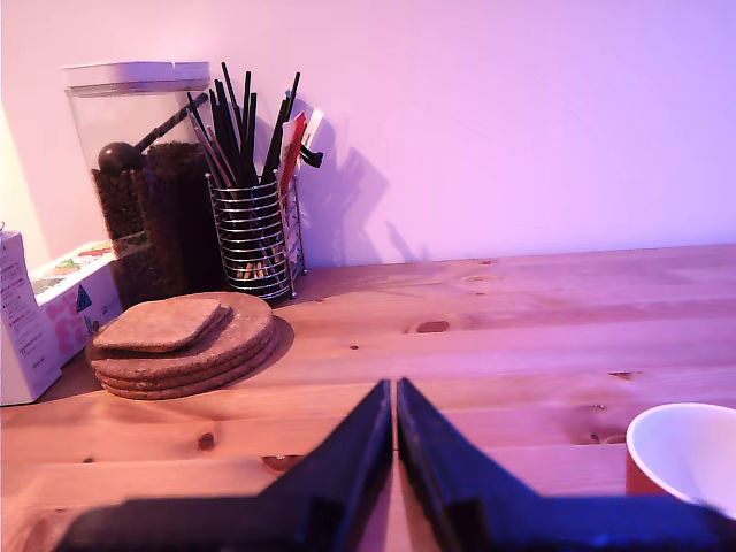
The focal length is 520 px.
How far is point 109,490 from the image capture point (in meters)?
0.379

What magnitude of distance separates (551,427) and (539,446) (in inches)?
0.99

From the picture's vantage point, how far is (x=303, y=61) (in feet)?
2.171

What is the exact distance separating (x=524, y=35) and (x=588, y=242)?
0.963 feet

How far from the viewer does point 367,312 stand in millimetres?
619

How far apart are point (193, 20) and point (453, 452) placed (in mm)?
697

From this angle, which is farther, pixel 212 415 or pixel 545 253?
pixel 545 253

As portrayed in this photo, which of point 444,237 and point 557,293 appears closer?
point 557,293

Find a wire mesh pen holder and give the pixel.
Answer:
[254, 236]

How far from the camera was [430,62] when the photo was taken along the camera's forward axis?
65.8 cm

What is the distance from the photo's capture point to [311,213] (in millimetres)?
742

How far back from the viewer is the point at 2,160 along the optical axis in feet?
2.377

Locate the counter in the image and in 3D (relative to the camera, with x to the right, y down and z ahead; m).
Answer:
(518, 334), at (0.149, 0.055, 0.527)

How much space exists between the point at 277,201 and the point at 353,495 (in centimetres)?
55.1

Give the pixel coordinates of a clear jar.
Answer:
[144,185]

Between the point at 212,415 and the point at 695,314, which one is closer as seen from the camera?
the point at 212,415

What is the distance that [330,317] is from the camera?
616 mm

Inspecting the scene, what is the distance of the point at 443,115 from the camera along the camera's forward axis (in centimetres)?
68.4

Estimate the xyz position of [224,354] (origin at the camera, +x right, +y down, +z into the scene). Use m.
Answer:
(-0.131, 0.067, 0.464)

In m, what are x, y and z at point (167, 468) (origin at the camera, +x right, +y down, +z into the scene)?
(-0.154, 0.142, 0.394)

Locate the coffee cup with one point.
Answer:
(689, 461)
